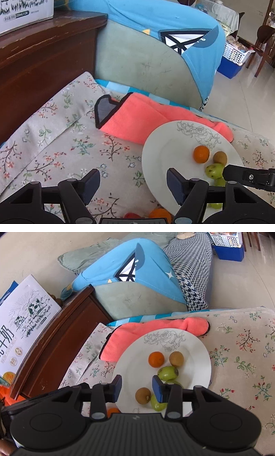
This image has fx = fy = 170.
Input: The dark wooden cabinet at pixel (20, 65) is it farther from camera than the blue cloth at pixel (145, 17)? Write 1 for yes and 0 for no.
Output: 0
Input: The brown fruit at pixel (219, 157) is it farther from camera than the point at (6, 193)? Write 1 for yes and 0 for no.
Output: 1
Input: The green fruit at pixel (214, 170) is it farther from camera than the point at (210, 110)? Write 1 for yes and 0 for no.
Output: 0
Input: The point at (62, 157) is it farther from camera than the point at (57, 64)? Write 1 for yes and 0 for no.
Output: 0
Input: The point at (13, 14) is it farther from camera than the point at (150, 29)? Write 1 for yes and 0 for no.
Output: 0
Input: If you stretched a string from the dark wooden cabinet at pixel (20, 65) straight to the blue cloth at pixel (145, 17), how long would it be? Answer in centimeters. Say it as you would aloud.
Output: twenty-eight centimetres
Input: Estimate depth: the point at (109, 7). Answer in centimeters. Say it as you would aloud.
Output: thirty-seven centimetres
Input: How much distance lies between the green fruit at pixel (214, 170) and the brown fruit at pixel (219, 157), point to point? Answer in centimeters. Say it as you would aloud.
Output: three centimetres
